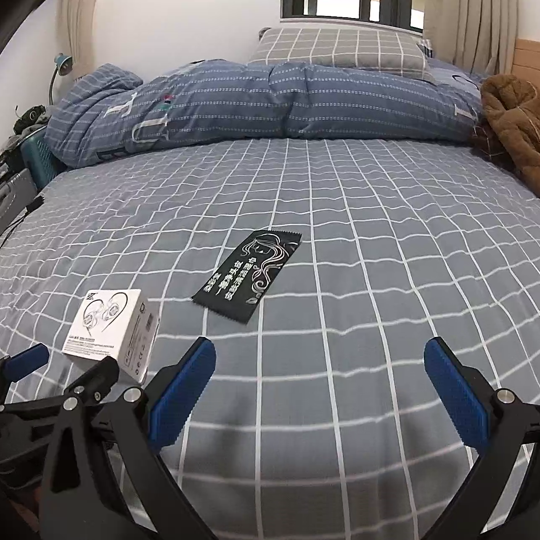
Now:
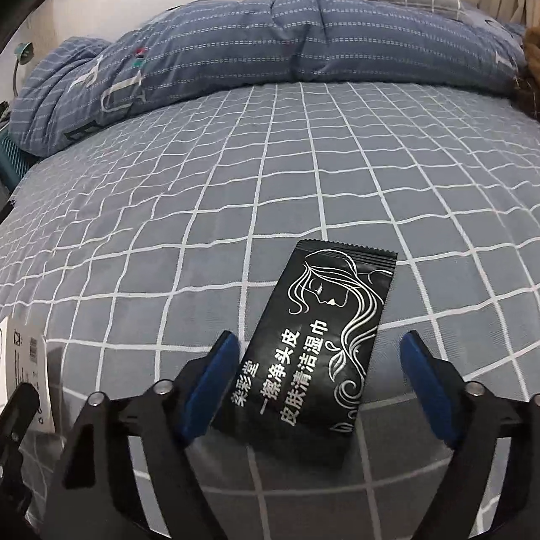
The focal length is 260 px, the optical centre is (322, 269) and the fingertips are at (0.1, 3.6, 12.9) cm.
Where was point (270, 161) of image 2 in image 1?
[251, 194]
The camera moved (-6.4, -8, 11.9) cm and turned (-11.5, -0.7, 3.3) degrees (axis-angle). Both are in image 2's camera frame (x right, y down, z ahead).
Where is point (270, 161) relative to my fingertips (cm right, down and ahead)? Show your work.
Match in image 1: (251, 194)
Lens distortion: too large to triangulate
Depth by eye: about 23.3 cm
Right of the camera: about -5.0 cm
Down from the camera: about -10.5 cm
From the fingertips = (right, down, depth) - fingertips = (-5.0, -10.5, 23.3) - (0.1, 3.6, 12.9) = (-5.1, -14.1, 10.4) cm
If I closed now, would that point be between the fingertips? no
